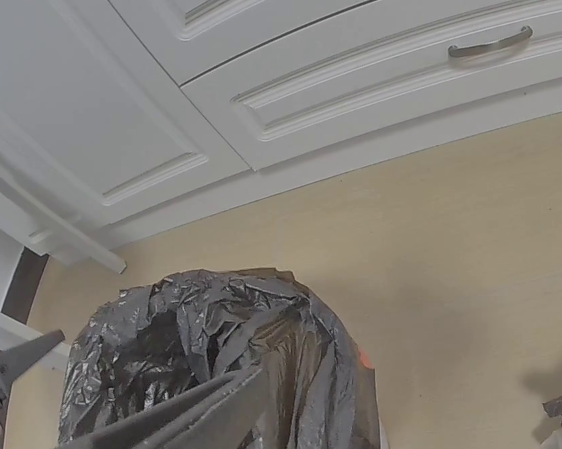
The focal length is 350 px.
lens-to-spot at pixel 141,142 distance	22.9 inches.
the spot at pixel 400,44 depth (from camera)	14.5 inches.
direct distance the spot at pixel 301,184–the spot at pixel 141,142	11.0 inches.
